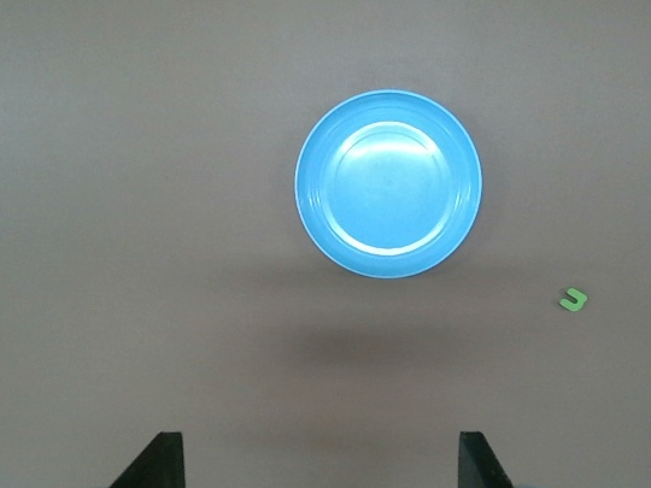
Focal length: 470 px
The depth of pixel x=286, y=325 is 0.56 meters.
From the viewpoint of this photo, pixel x=233, y=347 is 0.57 meters away.
Seen from the camera, pixel x=644, y=388 lies at a depth of 0.52 meters.
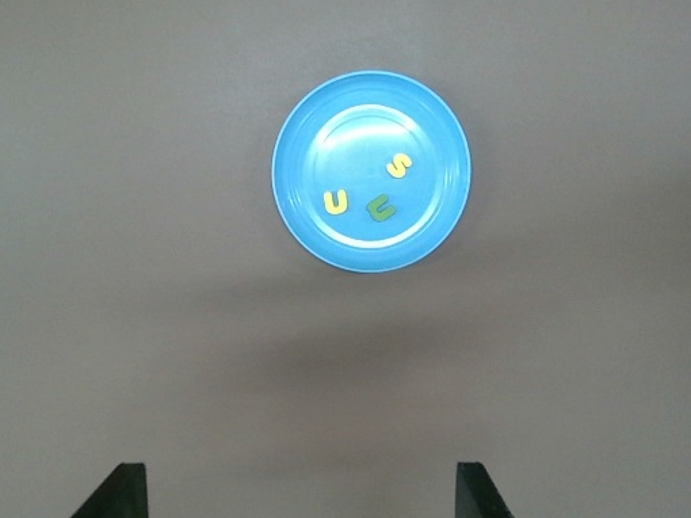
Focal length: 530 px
The depth of pixel x=636, y=406 is 0.60 meters.
From the viewpoint of this photo, pixel x=306, y=61 is 0.53 meters away.
Seen from the camera, pixel x=644, y=331 lies at a depth of 0.58 meters.
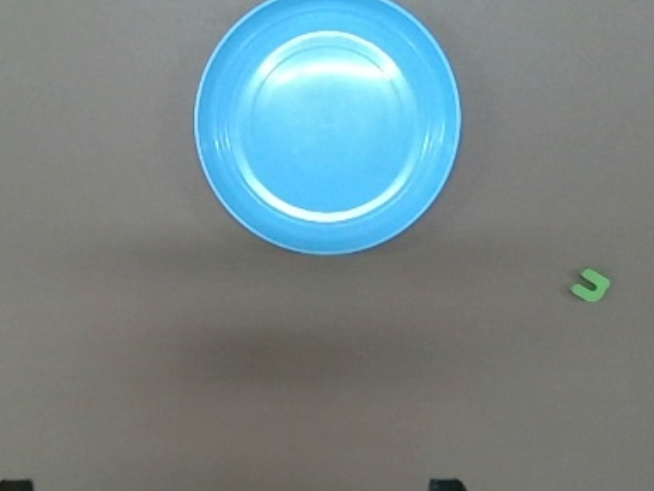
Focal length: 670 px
The depth of pixel x=577, y=273 is 0.55 meters.
From the viewpoint of this photo, pixel x=484, y=183 is 0.53 meters away.
Seen from the camera, pixel x=219, y=478 lies at a depth of 0.58 meters.
